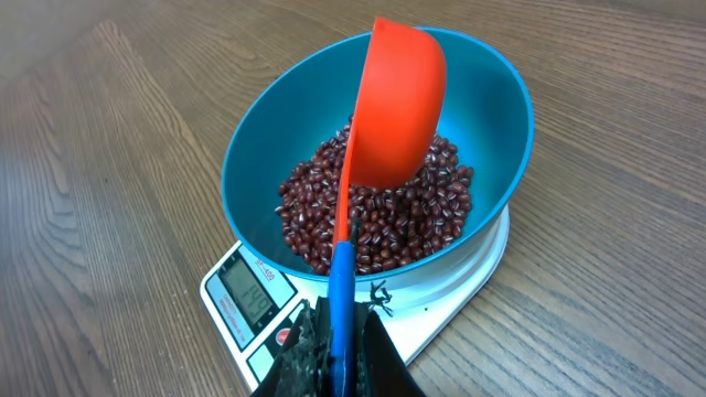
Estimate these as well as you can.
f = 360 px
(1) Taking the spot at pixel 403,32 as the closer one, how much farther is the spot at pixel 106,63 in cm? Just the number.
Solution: 46.3
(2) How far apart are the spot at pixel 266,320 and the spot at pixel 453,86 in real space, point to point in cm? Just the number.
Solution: 19.7
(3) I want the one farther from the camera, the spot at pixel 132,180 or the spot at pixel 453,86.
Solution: spot at pixel 132,180
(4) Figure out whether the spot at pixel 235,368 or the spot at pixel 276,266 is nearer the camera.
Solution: spot at pixel 276,266
